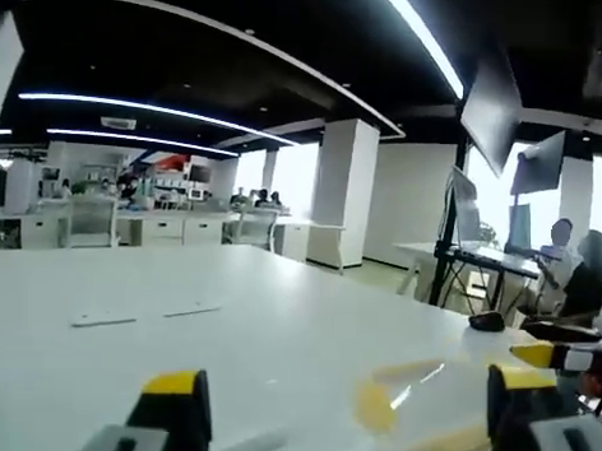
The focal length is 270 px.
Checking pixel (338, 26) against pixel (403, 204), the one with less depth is pixel (338, 26).
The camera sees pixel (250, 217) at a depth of 2.79 m.
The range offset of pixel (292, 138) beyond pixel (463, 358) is 6.49 m.
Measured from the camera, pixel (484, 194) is 4.08 m away.
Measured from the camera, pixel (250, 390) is 0.27 m away.
